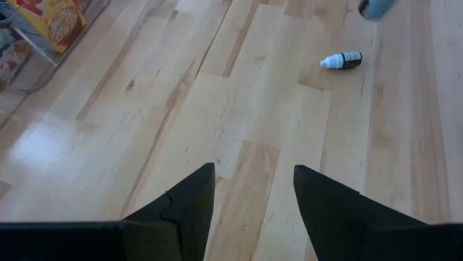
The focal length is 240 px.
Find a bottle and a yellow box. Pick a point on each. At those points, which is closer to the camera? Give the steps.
Bottle: pixel (346, 60), depth ≈ 28.7 cm
Yellow box: pixel (53, 15), depth ≈ 32.4 cm
Depths: 28.7 < 32.4
Closer: bottle
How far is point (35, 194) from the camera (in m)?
0.260
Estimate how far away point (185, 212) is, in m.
0.064
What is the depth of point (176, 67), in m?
0.326
